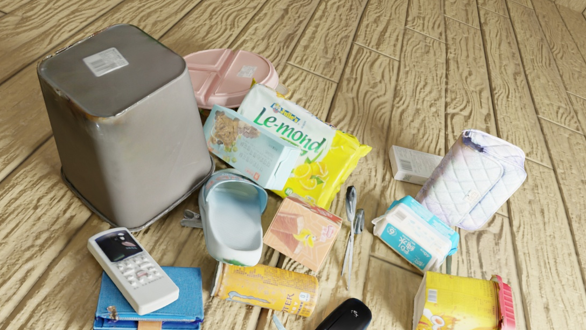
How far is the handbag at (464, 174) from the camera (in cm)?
91.3
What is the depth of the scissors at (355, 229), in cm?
81.9
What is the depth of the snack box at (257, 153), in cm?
81.2
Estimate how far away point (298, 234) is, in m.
0.725
